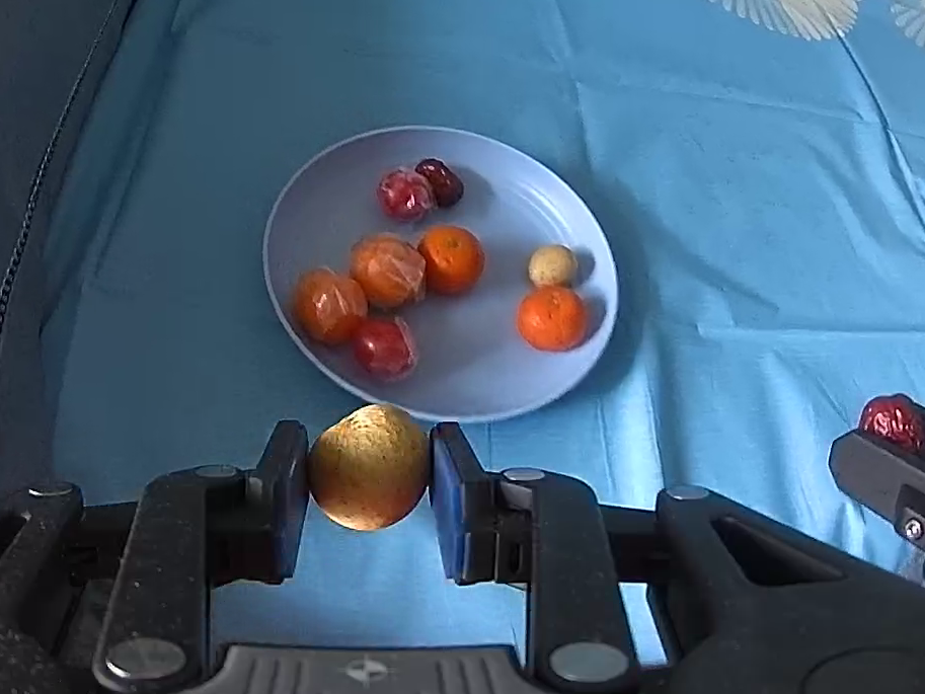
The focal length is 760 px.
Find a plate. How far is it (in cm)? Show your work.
Location: (475, 369)
Endpoints: (269, 216), (612, 330)
Size in pixels = √((612 − 269)² + (330 − 216)²) = 361 px
Physical size ≈ 19.4 cm
Distance = focal length × physical size ÷ size in pixels = 760 × 19.4 ÷ 361 = 40.8 cm
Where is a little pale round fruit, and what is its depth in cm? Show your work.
Location: (369, 460)
Endpoints: (318, 505), (426, 433)
Size in pixels = √((426 − 318)² + (505 − 433)²) = 130 px
Physical size ≈ 2.4 cm
Distance = focal length × physical size ÷ size in pixels = 760 × 2.4 ÷ 130 = 14.0 cm
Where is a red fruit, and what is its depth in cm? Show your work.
Location: (385, 351)
Endpoints: (353, 348), (415, 348)
Size in pixels = 415 − 353 = 62 px
Physical size ≈ 3.1 cm
Distance = focal length × physical size ÷ size in pixels = 760 × 3.1 ÷ 62 = 38.0 cm
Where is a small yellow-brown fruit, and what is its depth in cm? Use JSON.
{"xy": [554, 263], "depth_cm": 40.8}
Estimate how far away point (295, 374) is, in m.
0.369
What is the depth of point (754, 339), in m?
0.413
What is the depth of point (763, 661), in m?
0.055
